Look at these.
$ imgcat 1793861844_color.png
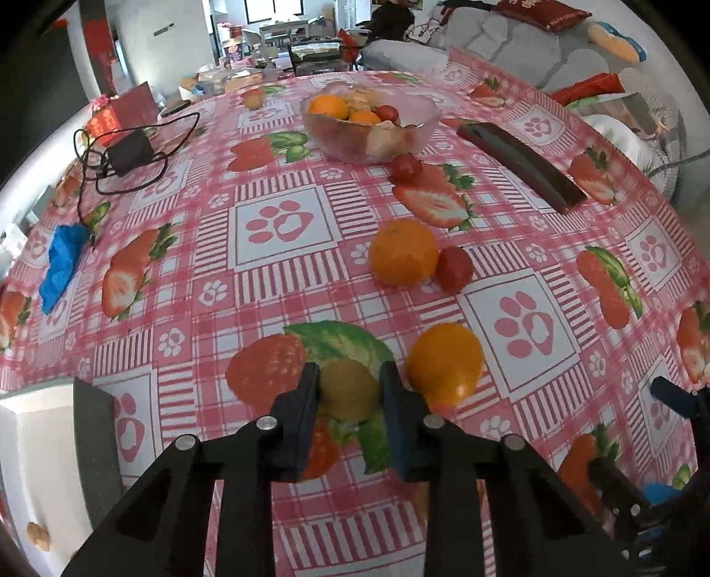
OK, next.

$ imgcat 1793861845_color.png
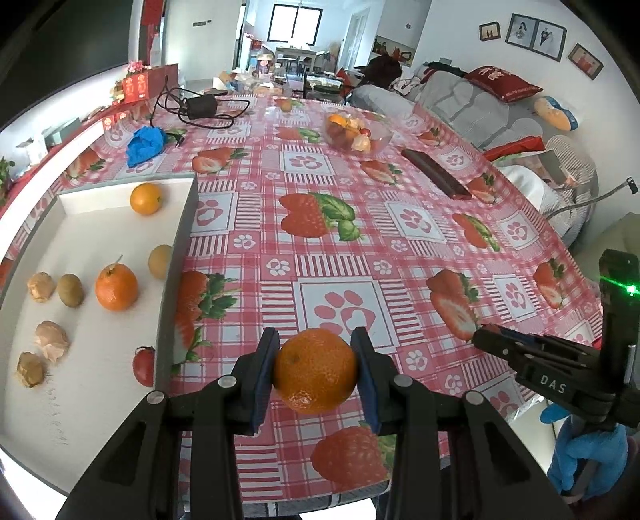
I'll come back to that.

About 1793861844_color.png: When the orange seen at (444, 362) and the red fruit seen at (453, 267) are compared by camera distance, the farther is the red fruit.
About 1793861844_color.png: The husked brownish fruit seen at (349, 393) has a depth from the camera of 10.4 cm.
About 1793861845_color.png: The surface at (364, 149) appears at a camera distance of 36.2 cm.
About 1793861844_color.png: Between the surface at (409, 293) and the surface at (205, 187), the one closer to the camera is the surface at (409, 293).
